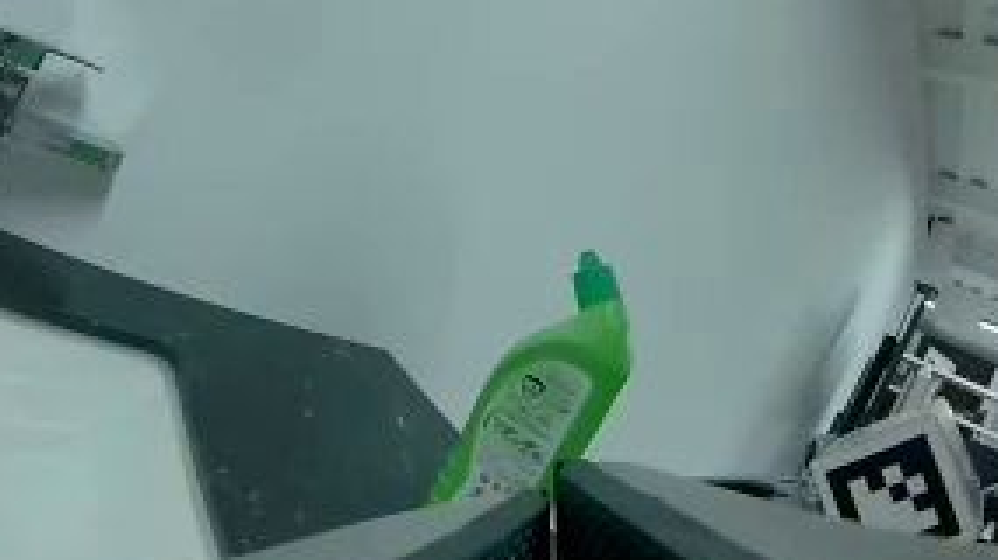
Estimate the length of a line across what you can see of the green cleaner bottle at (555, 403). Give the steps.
Real size ≈ 8.4 cm
Opposite edges: (496, 364), (598, 432)
Size in pixels = sqrt((598 - 496)^2 + (432 - 364)^2) = 123 px
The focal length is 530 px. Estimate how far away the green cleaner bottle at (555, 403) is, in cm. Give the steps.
Depth = focal length * real size / size in pixels = 530 * 8.4 / 123 = 36.2 cm
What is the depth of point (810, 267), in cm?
176.9
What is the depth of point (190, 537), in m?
0.226
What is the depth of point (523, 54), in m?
0.682
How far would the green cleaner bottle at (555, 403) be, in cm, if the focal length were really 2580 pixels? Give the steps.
Depth = focal length * real size / size in pixels = 2580 * 8.4 / 123 = 176.2 cm
